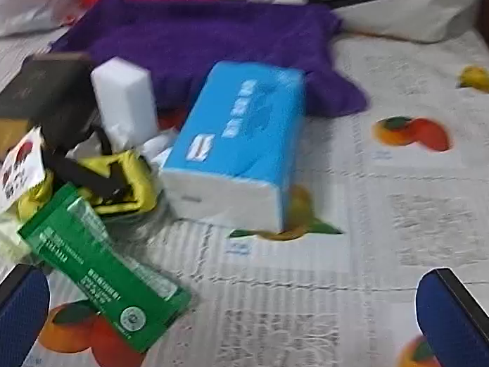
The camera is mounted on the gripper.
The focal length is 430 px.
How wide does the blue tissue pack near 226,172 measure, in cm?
That'd be about 9.1 centimetres.
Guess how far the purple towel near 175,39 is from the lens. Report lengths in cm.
Maybe 58.2 centimetres.
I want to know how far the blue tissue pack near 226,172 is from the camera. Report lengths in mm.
Maybe 305 millimetres.
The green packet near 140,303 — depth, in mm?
The camera is 276 millimetres from the green packet near 140,303.
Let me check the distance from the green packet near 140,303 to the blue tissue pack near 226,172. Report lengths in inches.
About 4.3 inches.
